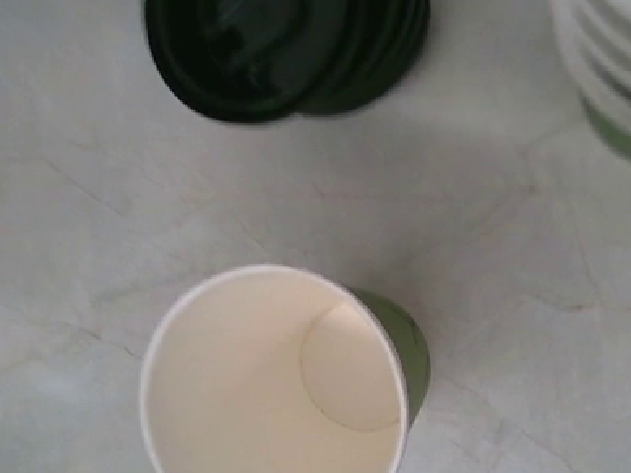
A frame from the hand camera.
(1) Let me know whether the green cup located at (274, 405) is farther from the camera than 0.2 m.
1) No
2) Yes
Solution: 2)
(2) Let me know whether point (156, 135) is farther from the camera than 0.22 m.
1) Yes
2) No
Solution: 1)
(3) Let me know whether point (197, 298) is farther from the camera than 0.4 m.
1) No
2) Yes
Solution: 1)
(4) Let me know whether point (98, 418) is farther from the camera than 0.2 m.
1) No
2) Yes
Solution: 2)
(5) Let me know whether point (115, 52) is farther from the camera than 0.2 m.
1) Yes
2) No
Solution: 1)
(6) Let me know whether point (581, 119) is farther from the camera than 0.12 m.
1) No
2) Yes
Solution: 2)
